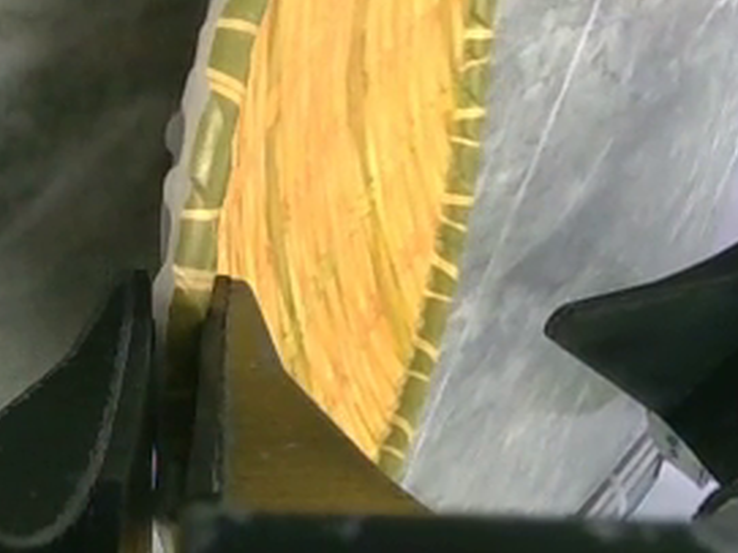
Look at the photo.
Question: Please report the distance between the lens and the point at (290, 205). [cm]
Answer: About 20.2cm from the camera.

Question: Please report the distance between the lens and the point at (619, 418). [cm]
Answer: About 69.8cm from the camera.

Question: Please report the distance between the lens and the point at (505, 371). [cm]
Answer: About 44.2cm from the camera.

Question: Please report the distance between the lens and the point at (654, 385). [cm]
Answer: About 40.9cm from the camera.

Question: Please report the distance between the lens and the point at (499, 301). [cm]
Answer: About 40.3cm from the camera.

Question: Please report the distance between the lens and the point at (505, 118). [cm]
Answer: About 34.1cm from the camera.

